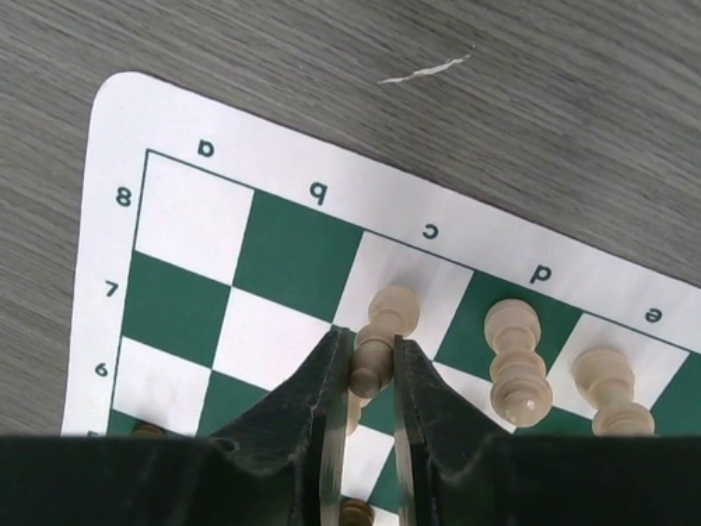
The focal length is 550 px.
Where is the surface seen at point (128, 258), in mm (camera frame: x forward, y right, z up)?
(195, -77, 2)

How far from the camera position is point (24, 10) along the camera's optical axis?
17.0cm

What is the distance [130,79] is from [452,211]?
10.5 cm

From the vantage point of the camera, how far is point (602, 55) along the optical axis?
14.3 cm

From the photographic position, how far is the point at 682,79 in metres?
0.141

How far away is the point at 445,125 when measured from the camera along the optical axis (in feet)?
0.518

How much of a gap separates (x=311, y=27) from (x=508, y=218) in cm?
7.9

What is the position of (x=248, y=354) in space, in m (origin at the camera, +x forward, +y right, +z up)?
(0.200, -0.037, -0.033)

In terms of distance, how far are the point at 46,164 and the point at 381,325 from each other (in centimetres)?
12.6

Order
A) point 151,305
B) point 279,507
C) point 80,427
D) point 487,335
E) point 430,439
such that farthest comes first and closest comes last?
point 80,427 → point 151,305 → point 487,335 → point 430,439 → point 279,507

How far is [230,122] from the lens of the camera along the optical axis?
0.556 ft

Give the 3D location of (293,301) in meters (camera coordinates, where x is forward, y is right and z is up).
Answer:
(0.188, -0.019, -0.013)

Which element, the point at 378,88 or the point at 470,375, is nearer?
the point at 378,88

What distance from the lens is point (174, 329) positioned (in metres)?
0.203

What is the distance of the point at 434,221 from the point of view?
0.551 feet

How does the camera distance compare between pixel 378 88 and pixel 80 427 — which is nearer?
pixel 378 88

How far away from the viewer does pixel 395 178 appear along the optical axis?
0.165m

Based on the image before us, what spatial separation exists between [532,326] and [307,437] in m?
0.103

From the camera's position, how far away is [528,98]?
15.1 cm

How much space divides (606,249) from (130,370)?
176 millimetres

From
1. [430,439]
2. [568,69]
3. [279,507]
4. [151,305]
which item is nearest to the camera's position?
[279,507]

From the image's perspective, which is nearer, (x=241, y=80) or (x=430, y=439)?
(x=430, y=439)

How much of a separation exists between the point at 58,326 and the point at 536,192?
18.2cm
